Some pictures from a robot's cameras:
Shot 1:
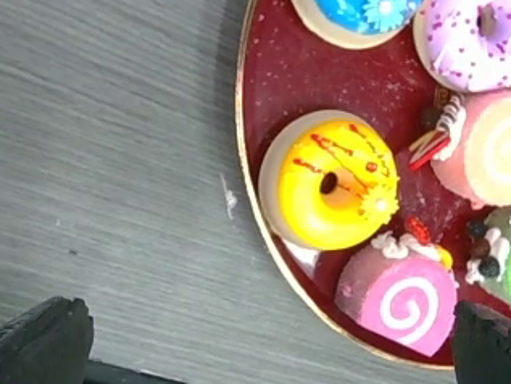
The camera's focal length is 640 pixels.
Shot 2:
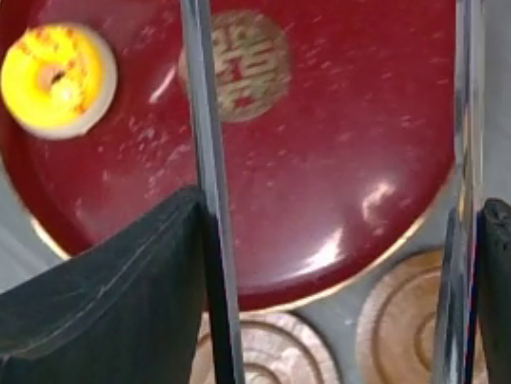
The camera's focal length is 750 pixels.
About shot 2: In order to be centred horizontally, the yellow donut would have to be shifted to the right.
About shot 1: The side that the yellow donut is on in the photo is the right.
